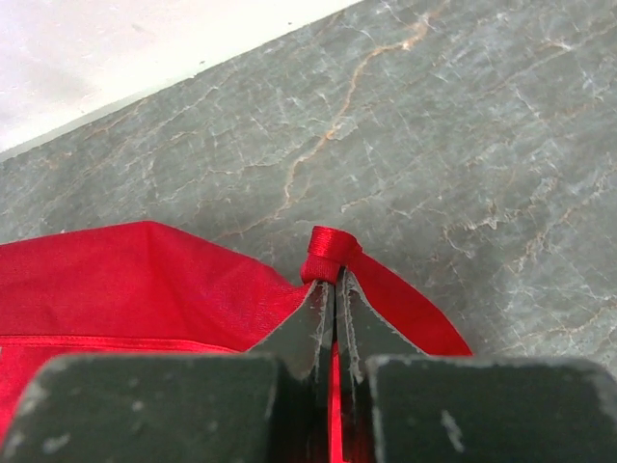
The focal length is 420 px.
Does the spot at (599, 254) appear closer to the camera than the spot at (141, 179) in this picture? (yes/no) Answer: yes
Which one is less deep in the scene, the spot at (404, 258) or the spot at (144, 171)? Answer: the spot at (404, 258)
Please tell me the depth of the spot at (32, 354) as seen from the camera. Answer: 16.7 inches
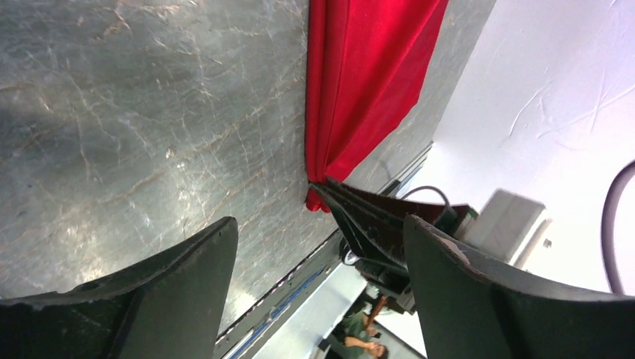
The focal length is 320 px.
Does the spot at (344, 168) appear closer to the camera than the spot at (90, 117) in this picture? (yes/no) Answer: no
Which one is less deep in the scene, the spot at (591, 123) or the spot at (346, 162)? Answer: the spot at (346, 162)
Please tell me the depth of the spot at (337, 123) as seen from the camera. Answer: 10.2 inches
